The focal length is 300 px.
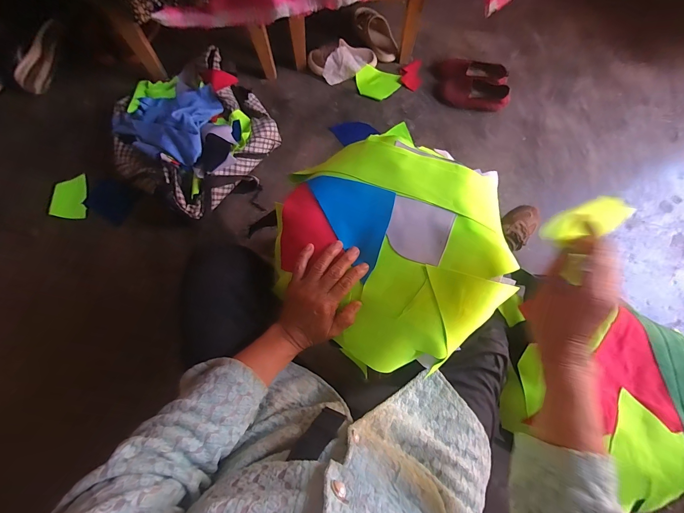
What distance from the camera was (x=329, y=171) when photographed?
46.6 cm

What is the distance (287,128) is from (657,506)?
1159 mm

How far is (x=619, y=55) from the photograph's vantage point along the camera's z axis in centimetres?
112.3

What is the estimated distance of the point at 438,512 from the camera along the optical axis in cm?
34.6

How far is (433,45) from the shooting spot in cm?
101.7

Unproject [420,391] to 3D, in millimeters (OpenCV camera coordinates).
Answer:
(127, 219, 493)

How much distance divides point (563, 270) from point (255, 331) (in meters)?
0.404

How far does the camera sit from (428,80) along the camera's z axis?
1.017m

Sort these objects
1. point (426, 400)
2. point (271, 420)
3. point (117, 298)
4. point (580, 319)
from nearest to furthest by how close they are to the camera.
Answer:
point (580, 319)
point (271, 420)
point (426, 400)
point (117, 298)

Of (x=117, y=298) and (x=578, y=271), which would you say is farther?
(x=117, y=298)

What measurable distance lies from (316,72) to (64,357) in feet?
3.862

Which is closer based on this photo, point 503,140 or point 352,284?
point 352,284

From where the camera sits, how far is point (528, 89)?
1034 millimetres

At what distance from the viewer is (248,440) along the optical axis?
387 millimetres

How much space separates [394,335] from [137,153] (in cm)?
88.4

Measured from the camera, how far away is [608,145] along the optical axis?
40.24 inches

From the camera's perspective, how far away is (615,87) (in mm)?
1069

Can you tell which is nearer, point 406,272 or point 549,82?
point 406,272

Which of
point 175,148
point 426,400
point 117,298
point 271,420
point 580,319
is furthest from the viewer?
point 117,298

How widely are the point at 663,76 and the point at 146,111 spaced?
5.729ft

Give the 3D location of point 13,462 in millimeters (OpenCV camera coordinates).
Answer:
(-935, 587, 862)

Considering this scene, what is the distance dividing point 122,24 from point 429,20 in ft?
2.844

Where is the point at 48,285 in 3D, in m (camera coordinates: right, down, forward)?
(-0.877, 0.086, 0.906)
